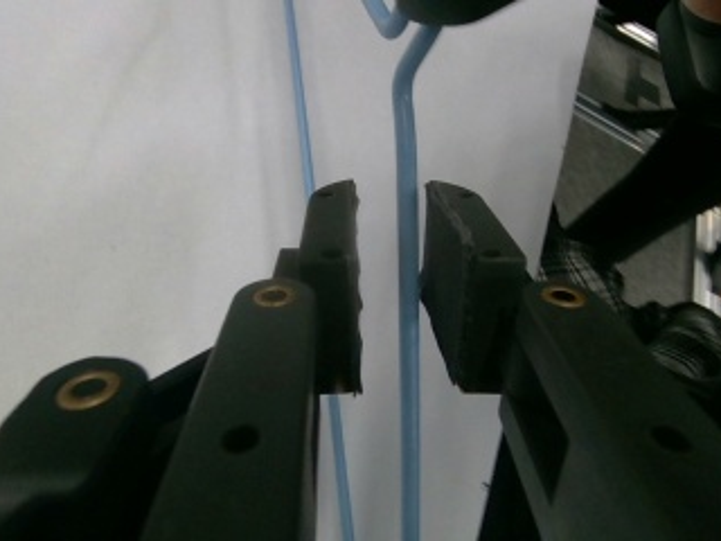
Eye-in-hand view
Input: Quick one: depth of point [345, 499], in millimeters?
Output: 191
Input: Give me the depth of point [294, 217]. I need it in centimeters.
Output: 22.4
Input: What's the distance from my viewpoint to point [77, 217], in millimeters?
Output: 195
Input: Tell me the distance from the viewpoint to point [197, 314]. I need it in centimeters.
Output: 19.8
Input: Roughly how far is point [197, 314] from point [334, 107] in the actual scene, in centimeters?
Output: 12.6
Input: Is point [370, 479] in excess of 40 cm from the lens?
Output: No.
